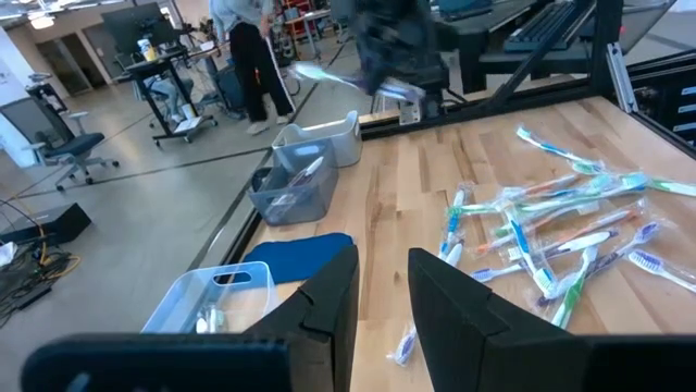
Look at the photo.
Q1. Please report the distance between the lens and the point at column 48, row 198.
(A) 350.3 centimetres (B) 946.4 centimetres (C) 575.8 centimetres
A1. (A) 350.3 centimetres

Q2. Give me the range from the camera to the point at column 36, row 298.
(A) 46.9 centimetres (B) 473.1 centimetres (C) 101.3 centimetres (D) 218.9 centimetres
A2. (D) 218.9 centimetres

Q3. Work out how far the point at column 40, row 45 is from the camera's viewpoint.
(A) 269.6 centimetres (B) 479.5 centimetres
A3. (B) 479.5 centimetres

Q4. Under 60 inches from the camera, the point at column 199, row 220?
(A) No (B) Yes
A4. (A) No

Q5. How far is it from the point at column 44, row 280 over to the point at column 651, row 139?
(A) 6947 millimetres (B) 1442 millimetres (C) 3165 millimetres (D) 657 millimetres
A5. (C) 3165 millimetres

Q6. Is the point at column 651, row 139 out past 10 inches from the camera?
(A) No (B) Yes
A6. (B) Yes

